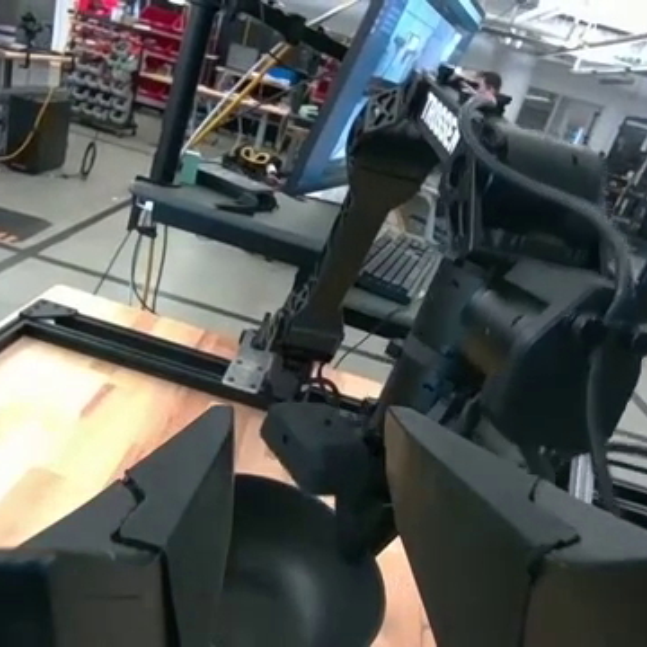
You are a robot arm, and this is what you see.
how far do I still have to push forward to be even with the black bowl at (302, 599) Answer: 22.2cm
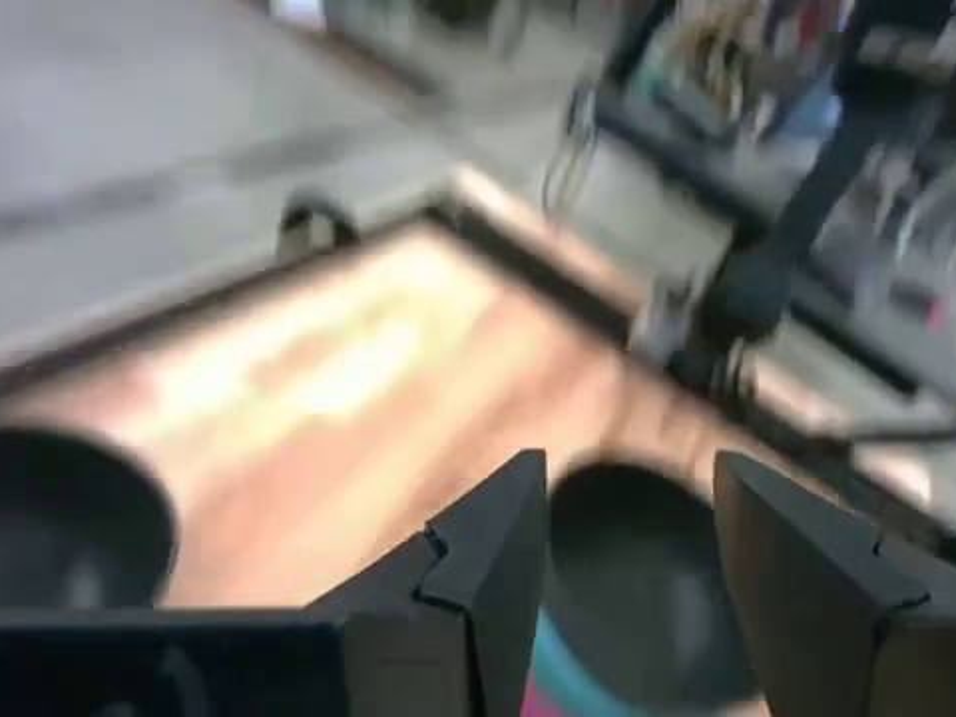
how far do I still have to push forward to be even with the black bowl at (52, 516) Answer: 19.1cm
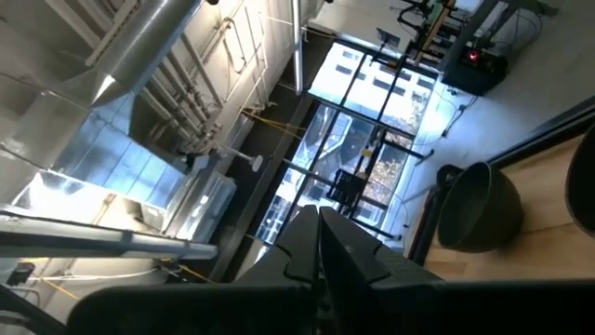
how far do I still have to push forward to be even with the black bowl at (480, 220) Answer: 26.0cm
